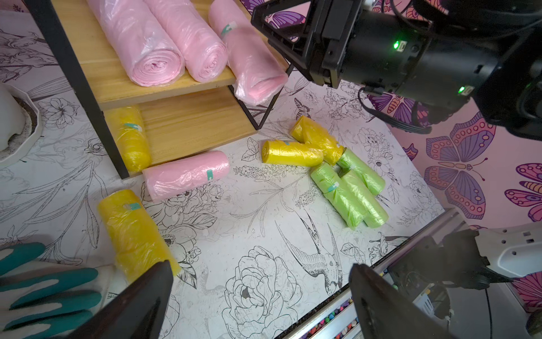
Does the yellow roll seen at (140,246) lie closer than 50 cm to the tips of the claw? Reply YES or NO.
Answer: YES
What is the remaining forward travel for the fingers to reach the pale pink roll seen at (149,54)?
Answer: 150 mm
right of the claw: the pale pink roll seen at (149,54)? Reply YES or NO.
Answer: NO
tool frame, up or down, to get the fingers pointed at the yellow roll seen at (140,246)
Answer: down
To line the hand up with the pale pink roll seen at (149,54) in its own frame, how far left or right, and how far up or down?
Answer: 110 mm to the left, then 95 mm up
